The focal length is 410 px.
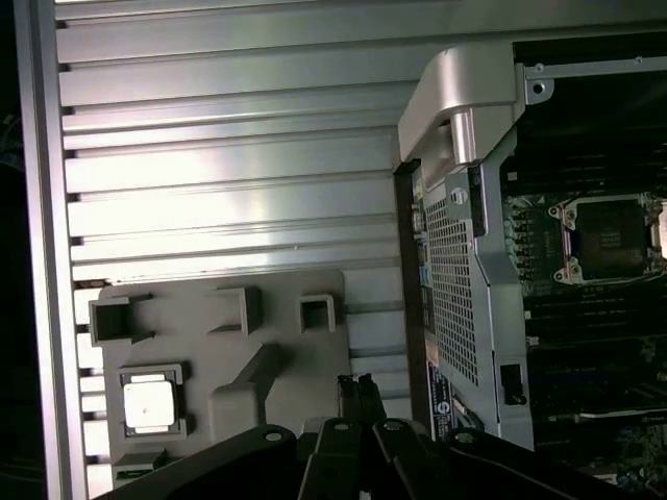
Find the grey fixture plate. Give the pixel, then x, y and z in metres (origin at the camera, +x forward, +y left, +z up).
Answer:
(272,324), at (0.365, 0.052, -0.059)

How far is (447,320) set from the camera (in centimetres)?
28.1

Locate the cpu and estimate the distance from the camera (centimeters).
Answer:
[149, 404], 34.9 centimeters

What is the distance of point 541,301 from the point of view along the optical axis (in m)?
0.35

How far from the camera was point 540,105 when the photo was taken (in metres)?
0.21

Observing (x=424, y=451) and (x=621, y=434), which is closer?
(x=424, y=451)

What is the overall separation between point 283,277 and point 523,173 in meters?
0.22

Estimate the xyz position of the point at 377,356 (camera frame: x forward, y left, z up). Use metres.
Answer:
(0.368, -0.041, -0.088)

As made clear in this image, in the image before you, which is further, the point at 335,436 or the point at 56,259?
the point at 56,259

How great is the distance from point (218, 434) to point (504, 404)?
0.493 ft

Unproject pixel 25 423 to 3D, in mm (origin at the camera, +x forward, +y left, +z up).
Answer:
(1198, 898, -486)

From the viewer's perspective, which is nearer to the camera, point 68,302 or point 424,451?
point 424,451

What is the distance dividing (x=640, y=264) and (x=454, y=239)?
21.4 cm

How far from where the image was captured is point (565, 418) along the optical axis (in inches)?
11.33

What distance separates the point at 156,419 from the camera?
349 mm

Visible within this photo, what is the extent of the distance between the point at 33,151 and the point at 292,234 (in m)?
0.25

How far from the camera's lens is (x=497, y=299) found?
0.655 feet

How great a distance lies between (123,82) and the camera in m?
0.37

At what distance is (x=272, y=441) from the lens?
0.340 feet
